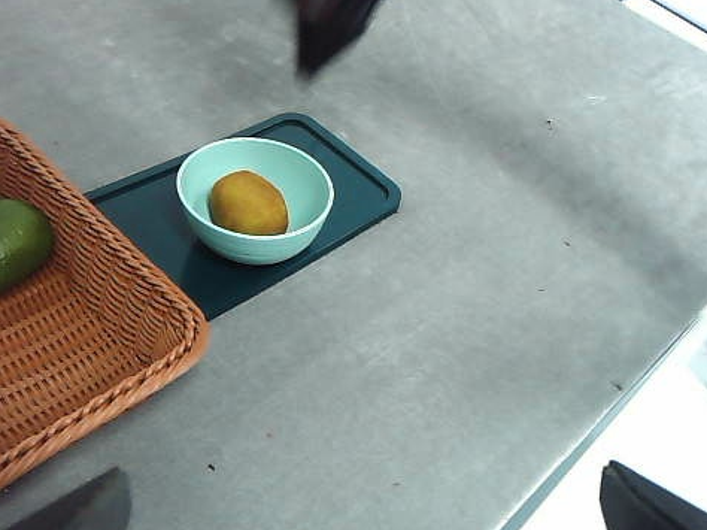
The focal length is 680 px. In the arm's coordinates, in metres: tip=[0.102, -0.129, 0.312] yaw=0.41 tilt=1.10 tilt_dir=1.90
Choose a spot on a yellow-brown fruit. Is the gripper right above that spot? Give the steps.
Yellow-brown fruit: pixel (246, 200)
Where the gripper would land: below the image
Offset right in the image ≈ -0.063 m
Offset up in the image ≈ 0.364 m
Image right, in the arm's axes = (cos(yaw), sin(yaw)) = (cos(0.41), sin(0.41)) = (0.917, 0.399)
Image up, in the arm's axes = (-sin(yaw), cos(yaw)) = (-0.399, 0.917)
Move = offset right × image right + offset up × image up = -0.063 × (0.917, 0.399) + 0.364 × (-0.399, 0.917) = (-0.203, 0.309) m
Goal = tip + move = (0.102, -0.129) + (-0.203, 0.309) = (-0.101, 0.180) m
Length of the move = √((-0.203)² + 0.309²) = 0.370 m
Lined up (within 0.02 m)? 0.370 ≥ 0.02, so no
